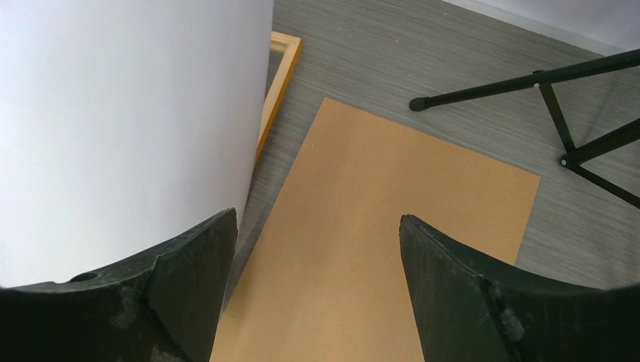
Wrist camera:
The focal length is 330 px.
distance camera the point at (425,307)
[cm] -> That's 11.2 centimeters.
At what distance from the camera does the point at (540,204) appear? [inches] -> 16.2 inches, roughly.
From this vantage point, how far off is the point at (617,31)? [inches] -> It's 17.1 inches away.
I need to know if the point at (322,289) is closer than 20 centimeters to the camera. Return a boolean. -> false
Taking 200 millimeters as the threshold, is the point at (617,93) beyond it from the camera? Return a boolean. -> true
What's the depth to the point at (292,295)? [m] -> Looks like 0.405 meters.
